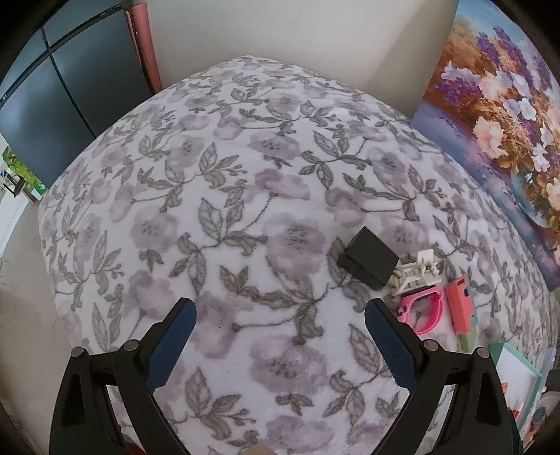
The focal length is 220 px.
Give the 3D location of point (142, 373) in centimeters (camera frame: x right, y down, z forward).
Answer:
(-5.0, 4.9, 5.6)

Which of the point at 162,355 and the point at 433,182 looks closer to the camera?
the point at 162,355

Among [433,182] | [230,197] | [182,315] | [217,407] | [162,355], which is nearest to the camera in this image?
[162,355]

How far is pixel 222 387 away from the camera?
164 mm

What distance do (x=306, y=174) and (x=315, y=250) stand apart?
101 millimetres

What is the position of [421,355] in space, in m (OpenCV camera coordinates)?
(0.055, 0.044, 0.060)

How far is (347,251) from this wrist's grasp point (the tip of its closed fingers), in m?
0.091

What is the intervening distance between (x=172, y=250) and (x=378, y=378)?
257mm

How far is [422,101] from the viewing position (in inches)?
10.86

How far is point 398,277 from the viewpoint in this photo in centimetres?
19.7

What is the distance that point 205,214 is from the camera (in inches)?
9.28

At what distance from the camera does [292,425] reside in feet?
0.490

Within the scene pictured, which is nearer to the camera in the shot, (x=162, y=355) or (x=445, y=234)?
(x=162, y=355)

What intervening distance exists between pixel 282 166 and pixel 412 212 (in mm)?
182

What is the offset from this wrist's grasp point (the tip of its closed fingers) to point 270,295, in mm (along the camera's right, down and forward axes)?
(-8, 18, 71)

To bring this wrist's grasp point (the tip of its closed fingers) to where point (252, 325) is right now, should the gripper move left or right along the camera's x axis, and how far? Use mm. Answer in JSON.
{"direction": "left", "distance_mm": 24}

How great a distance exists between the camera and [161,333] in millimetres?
75

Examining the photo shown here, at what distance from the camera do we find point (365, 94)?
0.364 m

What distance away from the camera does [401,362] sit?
0.067 meters

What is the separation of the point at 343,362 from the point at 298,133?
0.303m

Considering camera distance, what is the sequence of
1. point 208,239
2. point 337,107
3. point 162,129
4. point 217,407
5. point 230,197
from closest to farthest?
point 217,407
point 208,239
point 230,197
point 162,129
point 337,107

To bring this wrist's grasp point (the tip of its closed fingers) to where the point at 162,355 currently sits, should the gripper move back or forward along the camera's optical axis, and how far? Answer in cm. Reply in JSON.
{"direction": "back", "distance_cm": 6.1}

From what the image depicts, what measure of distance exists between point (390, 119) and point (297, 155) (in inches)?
9.10

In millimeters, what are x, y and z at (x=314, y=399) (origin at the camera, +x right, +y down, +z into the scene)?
(34, 150, 161)

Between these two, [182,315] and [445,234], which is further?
[445,234]

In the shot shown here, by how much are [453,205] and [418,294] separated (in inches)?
7.18

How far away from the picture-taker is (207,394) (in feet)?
0.525
